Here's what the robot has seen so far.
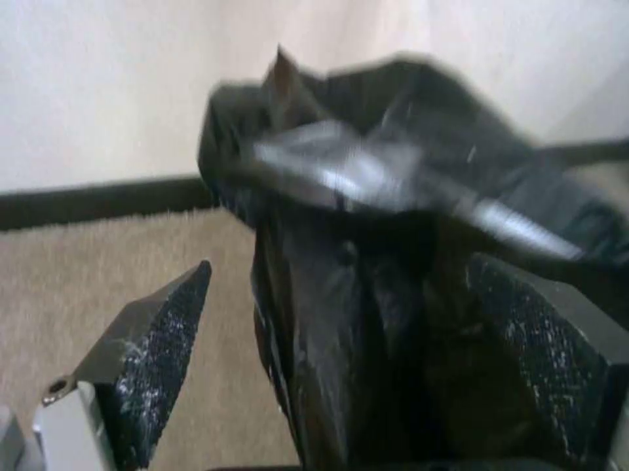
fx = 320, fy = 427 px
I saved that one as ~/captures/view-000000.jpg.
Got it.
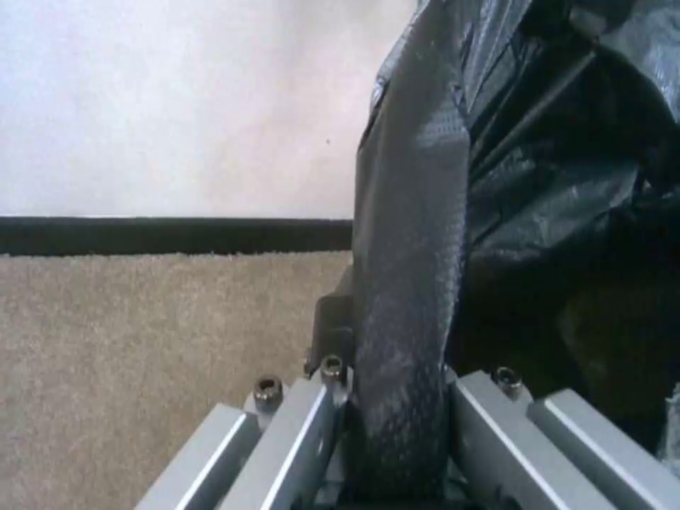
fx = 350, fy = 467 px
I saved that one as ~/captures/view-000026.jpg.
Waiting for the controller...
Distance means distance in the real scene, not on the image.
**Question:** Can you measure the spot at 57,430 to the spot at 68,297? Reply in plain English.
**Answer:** 0.140 meters or so.

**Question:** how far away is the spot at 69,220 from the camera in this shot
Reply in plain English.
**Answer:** It's 0.477 meters away.

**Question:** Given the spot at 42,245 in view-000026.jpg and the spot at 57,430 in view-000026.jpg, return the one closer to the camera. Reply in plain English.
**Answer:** The spot at 57,430 in view-000026.jpg is nearer.

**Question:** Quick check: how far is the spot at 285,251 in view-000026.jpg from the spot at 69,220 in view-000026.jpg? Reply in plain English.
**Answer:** 0.308 meters or so.

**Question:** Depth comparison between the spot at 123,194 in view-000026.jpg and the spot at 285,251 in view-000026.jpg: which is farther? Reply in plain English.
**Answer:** The spot at 285,251 in view-000026.jpg lies farther out.

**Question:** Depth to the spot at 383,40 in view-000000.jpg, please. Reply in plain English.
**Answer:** I'd estimate 0.453 meters.

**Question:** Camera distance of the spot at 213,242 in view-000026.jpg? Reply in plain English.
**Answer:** About 0.547 meters.

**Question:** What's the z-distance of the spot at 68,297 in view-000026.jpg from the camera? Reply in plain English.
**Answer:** 0.469 meters or so.

